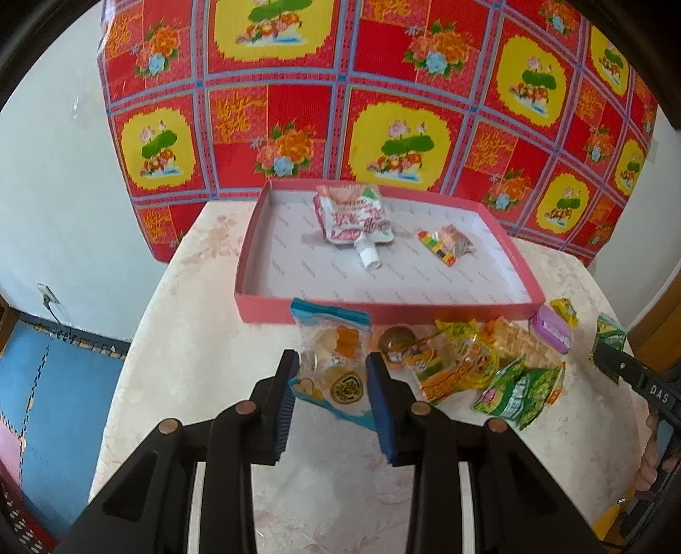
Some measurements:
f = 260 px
[request] What's the z-distance of the small multicoloured packet at <445, 245> from the camera? Use inches. Round it. It may not be in the frame, in which case answer n/a.
[reply] 10 inches
[request] Where in the image do you see a white-and-red spouted pouch, and how far from the camera (in inches)? It may not be in the frame, in which case answer n/a.
[reply] <353, 217>, 10 inches
[request] Quick one: depth of the spot at <206, 117>? Use inches. Round it.
[reply] 9 inches
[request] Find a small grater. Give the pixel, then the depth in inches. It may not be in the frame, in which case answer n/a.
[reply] n/a
[request] How far back from the lens is the spot at <288, 299>? Use inches. Round it.
[reply] 7 inches
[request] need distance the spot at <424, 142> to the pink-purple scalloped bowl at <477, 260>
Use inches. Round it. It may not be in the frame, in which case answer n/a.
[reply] n/a
